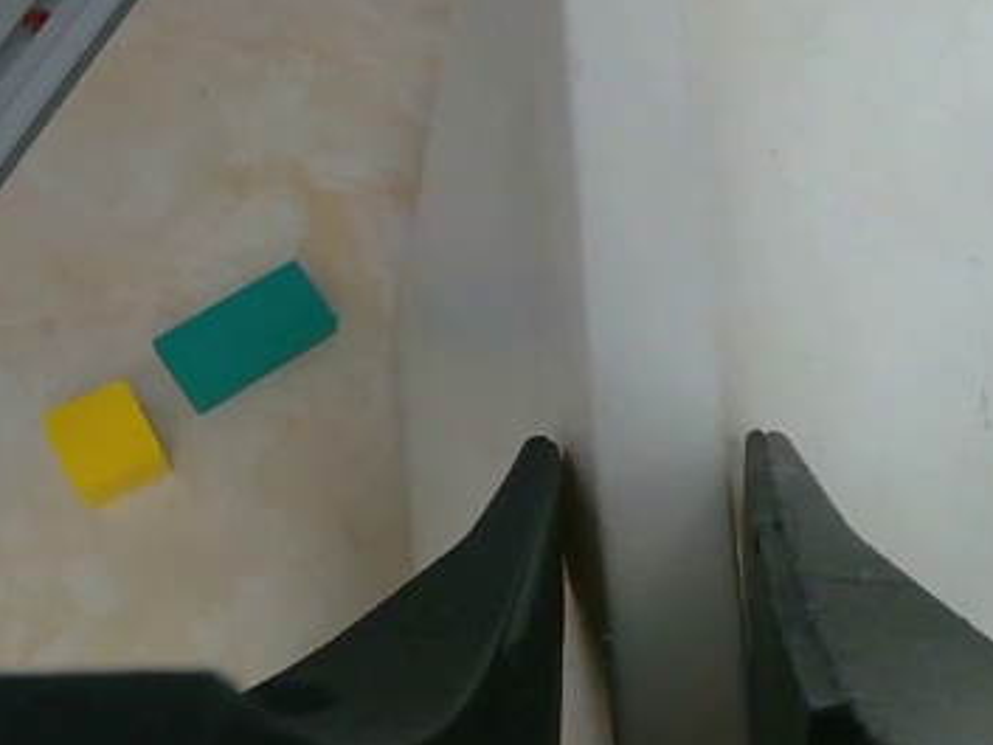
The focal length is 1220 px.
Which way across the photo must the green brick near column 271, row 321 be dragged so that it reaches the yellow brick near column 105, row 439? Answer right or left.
left
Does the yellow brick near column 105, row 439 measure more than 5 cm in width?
No.
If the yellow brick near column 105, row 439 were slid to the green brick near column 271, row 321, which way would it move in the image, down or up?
up
